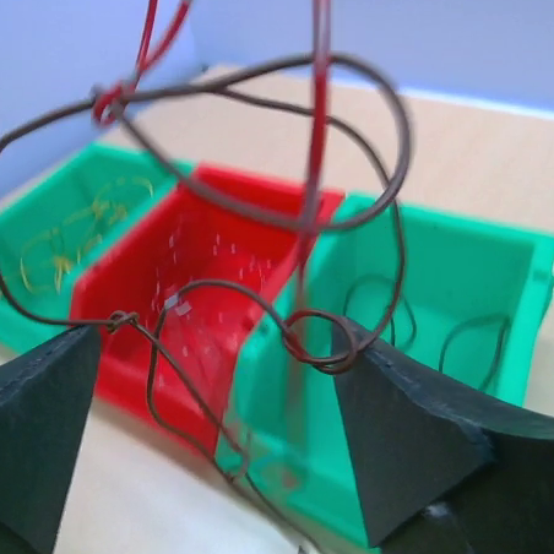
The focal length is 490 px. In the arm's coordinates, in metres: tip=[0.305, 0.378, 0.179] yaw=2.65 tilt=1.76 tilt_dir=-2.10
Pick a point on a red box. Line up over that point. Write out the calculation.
Red box: at (188, 240)
Spot straight below the gripper: (276, 537)
Offset right in the picture ≈ -0.045 m
Offset up in the picture ≈ 0.197 m
Picture right, in the arm's axes = (cos(yaw), sin(yaw)) = (cos(2.65), sin(2.65)) = (-0.882, 0.472)
Picture up, in the arm's axes = (-sin(yaw), cos(yaw)) = (-0.472, -0.882)
Move = offset right · picture right + offset up · picture up = -0.045 · (-0.882, 0.472) + 0.197 · (-0.472, -0.882) = (-0.053, -0.195) m
Target = tip + move = (0.305, 0.378) + (-0.053, -0.195) = (0.252, 0.183) m
Distance to move = √((-0.053)² + (-0.195)²) = 0.202 m
Already lined up (within 0.02 m)? 0.202 ≥ 0.02, so no
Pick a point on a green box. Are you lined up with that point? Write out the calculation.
Green box: at (74, 216)
Spot straight below the gripper: (276, 537)
Offset right in the picture ≈ -0.149 m
Offset up in the picture ≈ 0.254 m
Picture right, in the arm's axes = (cos(yaw), sin(yaw)) = (cos(2.65), sin(2.65)) = (-0.882, 0.472)
Picture up, in the arm's axes = (-sin(yaw), cos(yaw)) = (-0.472, -0.882)
Move = offset right · picture right + offset up · picture up = -0.149 · (-0.882, 0.472) + 0.254 · (-0.472, -0.882) = (0.012, -0.294) m
Target = tip + move = (0.305, 0.378) + (0.012, -0.294) = (0.317, 0.084) m
Distance to move = √(0.012² + (-0.294)²) = 0.294 m
Lined up (within 0.02 m)? 0.294 ≥ 0.02, so no
